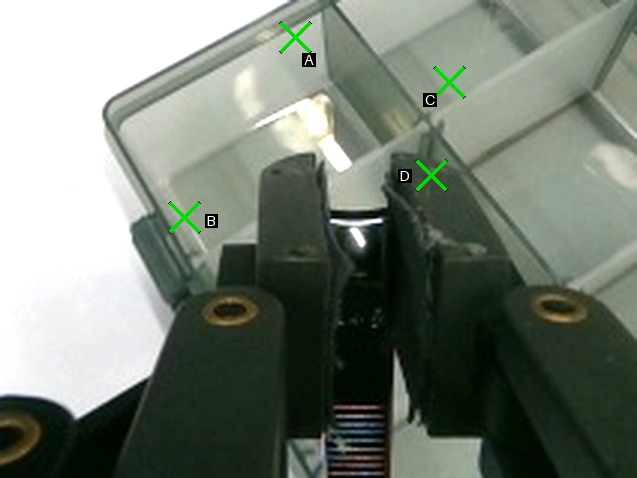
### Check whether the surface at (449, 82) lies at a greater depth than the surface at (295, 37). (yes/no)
yes

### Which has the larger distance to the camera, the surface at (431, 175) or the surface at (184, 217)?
the surface at (184, 217)

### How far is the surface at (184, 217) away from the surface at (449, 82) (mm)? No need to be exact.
90 millimeters

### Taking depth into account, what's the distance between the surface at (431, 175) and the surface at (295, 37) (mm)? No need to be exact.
90 millimeters

